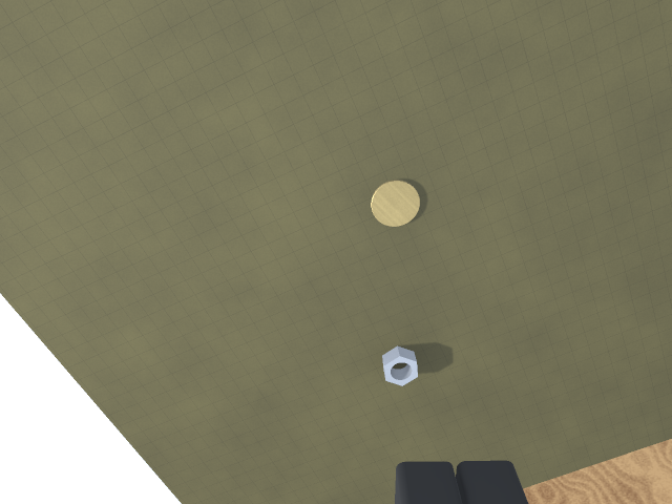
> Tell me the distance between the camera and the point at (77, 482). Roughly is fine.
157 centimetres
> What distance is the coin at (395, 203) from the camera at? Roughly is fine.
27 centimetres
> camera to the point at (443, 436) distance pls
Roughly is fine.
35 centimetres
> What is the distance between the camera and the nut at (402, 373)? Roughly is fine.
32 centimetres
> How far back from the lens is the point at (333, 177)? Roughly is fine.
27 centimetres
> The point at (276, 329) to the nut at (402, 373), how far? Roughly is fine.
8 centimetres
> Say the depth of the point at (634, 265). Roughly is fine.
30 centimetres
